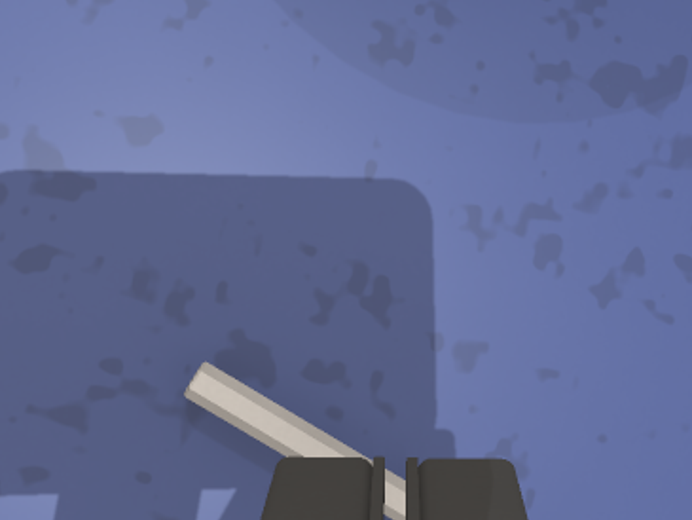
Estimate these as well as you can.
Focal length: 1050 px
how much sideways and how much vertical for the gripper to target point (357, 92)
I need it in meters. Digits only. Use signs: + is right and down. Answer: -0.005, -0.041
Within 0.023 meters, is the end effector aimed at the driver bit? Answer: yes
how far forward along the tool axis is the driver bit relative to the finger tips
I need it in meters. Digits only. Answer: 0.024
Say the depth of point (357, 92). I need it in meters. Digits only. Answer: 0.147
